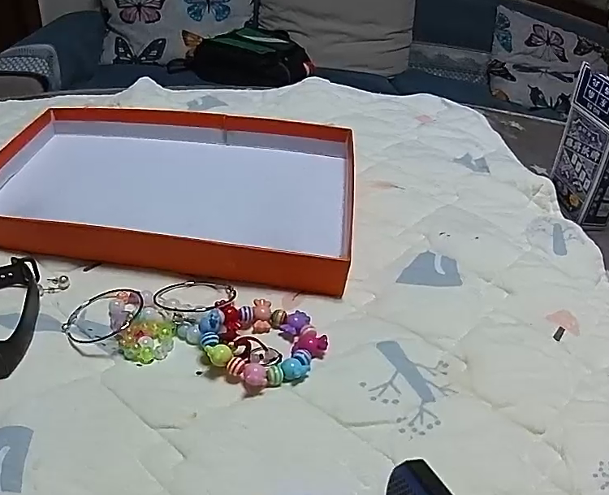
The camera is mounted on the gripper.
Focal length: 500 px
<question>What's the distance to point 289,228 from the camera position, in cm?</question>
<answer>36.4cm</answer>
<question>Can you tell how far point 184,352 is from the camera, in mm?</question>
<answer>264mm</answer>
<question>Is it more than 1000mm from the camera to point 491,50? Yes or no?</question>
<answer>yes</answer>
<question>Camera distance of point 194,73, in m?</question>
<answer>1.663m</answer>
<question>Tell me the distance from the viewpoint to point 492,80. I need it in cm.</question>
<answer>190.4cm</answer>
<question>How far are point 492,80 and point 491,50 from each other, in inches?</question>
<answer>6.4in</answer>
